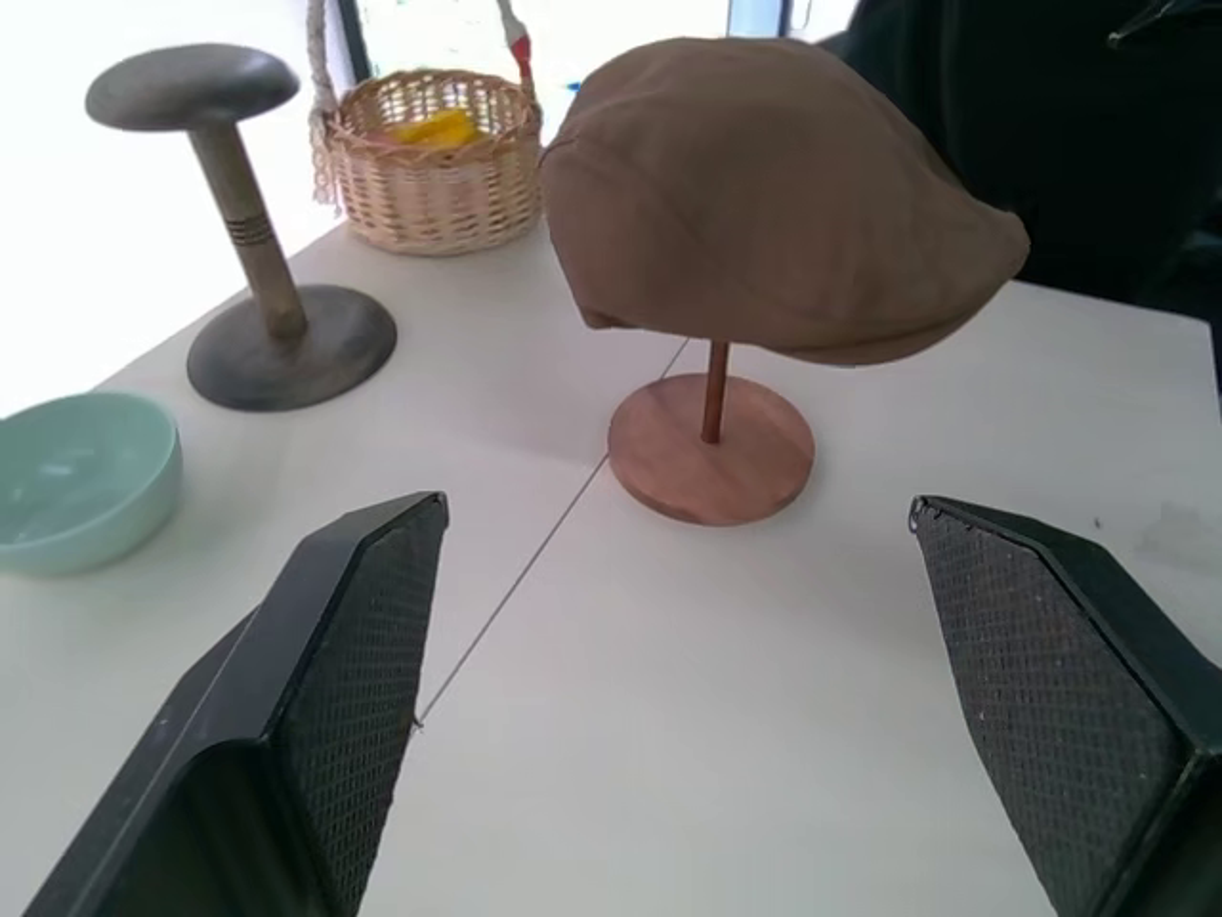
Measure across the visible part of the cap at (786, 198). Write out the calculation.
Real size ≈ 20.4 cm
Edge pixels: (542, 160), (1025, 236)
Apparent size = √((1025 − 542)² + (236 − 160)²) = 489 px
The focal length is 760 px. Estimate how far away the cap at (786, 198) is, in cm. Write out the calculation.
Distance = focal length × real size ÷ apparent size = 760 × 20.4 ÷ 489 = 31.7 cm
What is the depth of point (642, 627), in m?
0.40
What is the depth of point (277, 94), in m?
0.45
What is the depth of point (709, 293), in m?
0.32
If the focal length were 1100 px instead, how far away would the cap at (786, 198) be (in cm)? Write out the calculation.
Distance = focal length × real size ÷ apparent size = 1100 × 20.4 ÷ 489 = 45.9 cm
